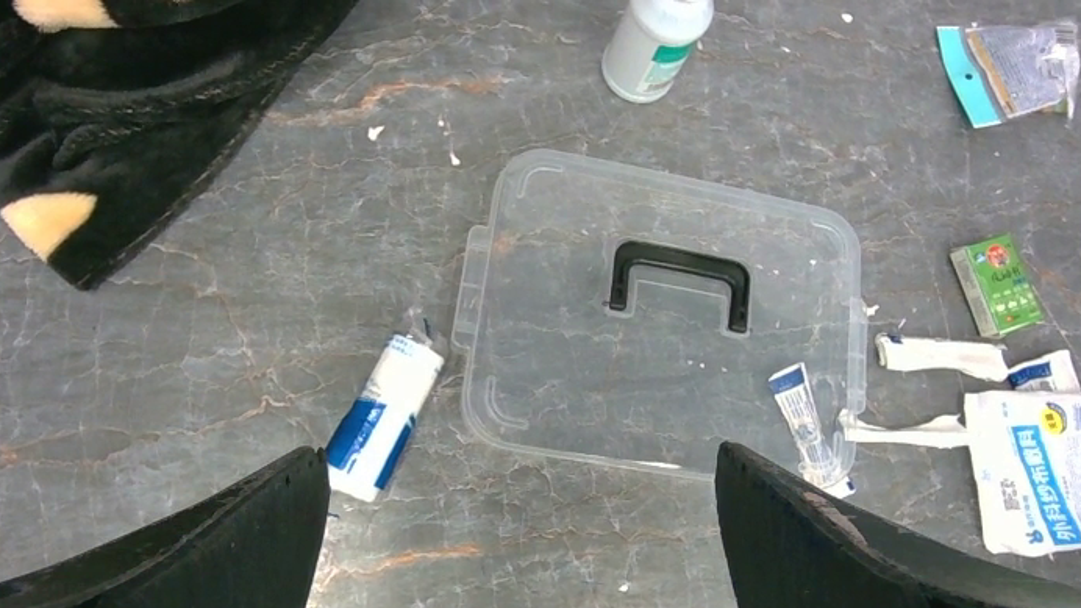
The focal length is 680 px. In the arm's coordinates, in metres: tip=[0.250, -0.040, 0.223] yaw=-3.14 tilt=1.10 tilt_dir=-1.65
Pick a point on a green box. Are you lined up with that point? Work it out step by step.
Green box: pixel (988, 261)
Spot straight below the gripper: (459, 495)
Offset right in the image ≈ 0.319 m
Offset up in the image ≈ 0.140 m
Image right, in the arm's axes = (cos(yaw), sin(yaw)) = (cos(-3.14), sin(-3.14)) = (-1.000, -0.002)
Image up, in the arm's axes = (-sin(yaw), cos(yaw)) = (0.002, -1.000)
Move = offset right × image right + offset up × image up = 0.319 × (-1.000, -0.002) + 0.140 × (0.002, -1.000) = (-0.319, -0.141) m
New position = tip + move = (0.250, -0.040) + (-0.319, -0.141) = (-0.069, -0.181) m
Length of the move = √((-0.319)² + (-0.141)²) = 0.349 m
Lined up (within 0.02 m)? 0.349 ≥ 0.02, so no
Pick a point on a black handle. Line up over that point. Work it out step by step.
Black handle: pixel (639, 253)
Spot straight below the gripper: (459, 495)
Offset right in the image ≈ 0.093 m
Offset up in the image ≈ 0.130 m
Image right, in the arm's axes = (cos(yaw), sin(yaw)) = (cos(-3.14), sin(-3.14)) = (-1.000, -0.002)
Image up, in the arm's axes = (-sin(yaw), cos(yaw)) = (0.002, -1.000)
Move = offset right × image right + offset up × image up = 0.093 × (-1.000, -0.002) + 0.130 × (0.002, -1.000) = (-0.093, -0.130) m
New position = tip + move = (0.250, -0.040) + (-0.093, -0.130) = (0.157, -0.170) m
Length of the move = √((-0.093)² + (-0.130)²) = 0.160 m
Lined up before moving (within 0.02 m)? 0.160 ≥ 0.02, so no
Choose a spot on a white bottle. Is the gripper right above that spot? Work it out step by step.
White bottle: pixel (652, 58)
Spot straight below the gripper: (459, 495)
Offset right in the image ≈ 0.098 m
Offset up in the image ≈ 0.236 m
Image right, in the arm's axes = (cos(yaw), sin(yaw)) = (cos(-3.14), sin(-3.14)) = (-1.000, -0.002)
Image up, in the arm's axes = (-sin(yaw), cos(yaw)) = (0.002, -1.000)
Move = offset right × image right + offset up × image up = 0.098 × (-1.000, -0.002) + 0.236 × (0.002, -1.000) = (-0.098, -0.236) m
New position = tip + move = (0.250, -0.040) + (-0.098, -0.236) = (0.152, -0.276) m
Length of the move = √((-0.098)² + (-0.236)²) = 0.256 m
Lined up (within 0.02 m)? 0.256 ≥ 0.02, so no
